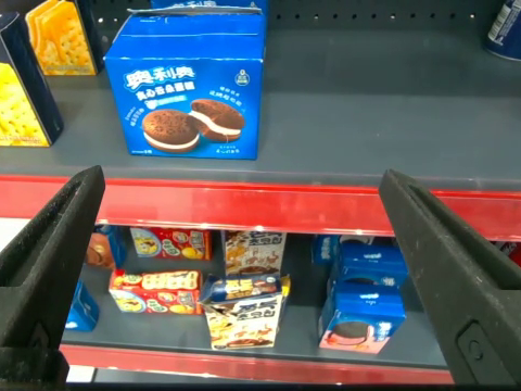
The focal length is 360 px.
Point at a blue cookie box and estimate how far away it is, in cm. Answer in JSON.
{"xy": [186, 54], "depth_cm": 21.8}
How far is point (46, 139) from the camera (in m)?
0.285
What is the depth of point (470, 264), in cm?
8.3
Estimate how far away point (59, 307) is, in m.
0.089
